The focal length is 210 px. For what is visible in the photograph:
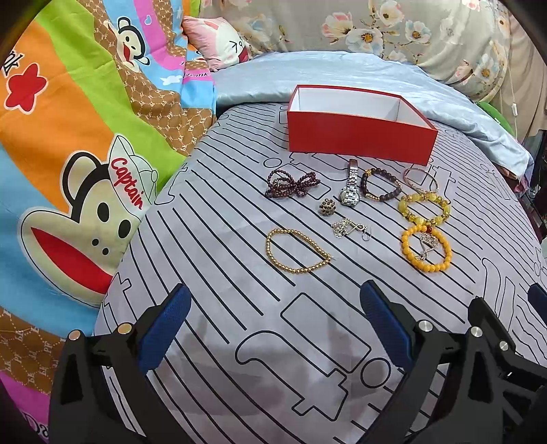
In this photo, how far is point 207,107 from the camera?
0.44m

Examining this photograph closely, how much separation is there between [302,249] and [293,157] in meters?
0.15

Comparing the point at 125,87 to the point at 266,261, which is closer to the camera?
the point at 266,261

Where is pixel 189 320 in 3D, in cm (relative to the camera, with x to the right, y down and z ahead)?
(-7.3, 8.6, 15.8)

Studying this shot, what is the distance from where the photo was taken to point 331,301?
0.16 metres

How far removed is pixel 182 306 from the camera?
0.339 ft

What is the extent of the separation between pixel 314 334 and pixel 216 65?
1034 millimetres

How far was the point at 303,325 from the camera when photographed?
5.95 inches

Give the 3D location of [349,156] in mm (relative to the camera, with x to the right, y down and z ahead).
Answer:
(113, -97, 288)

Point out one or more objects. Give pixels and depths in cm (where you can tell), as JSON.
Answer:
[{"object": "red box", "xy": [359, 137], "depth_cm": 26.1}, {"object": "gold bead bracelet", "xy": [296, 251]}, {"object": "cartoon monkey blanket", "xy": [79, 171]}, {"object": "dark bead bracelet", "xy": [381, 184]}, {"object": "silver watch", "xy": [351, 188], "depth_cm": 22.9}, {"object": "small round ring", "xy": [327, 207]}]

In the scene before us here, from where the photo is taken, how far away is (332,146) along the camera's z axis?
0.28 meters

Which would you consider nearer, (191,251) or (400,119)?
(191,251)

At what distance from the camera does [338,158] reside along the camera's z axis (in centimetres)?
28.5

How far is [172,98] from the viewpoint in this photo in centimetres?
38.4

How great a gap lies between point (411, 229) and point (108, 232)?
13.64 inches

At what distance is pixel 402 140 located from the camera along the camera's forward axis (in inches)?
9.61

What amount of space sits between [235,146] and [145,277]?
242 millimetres

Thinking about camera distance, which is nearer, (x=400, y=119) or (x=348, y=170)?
(x=348, y=170)
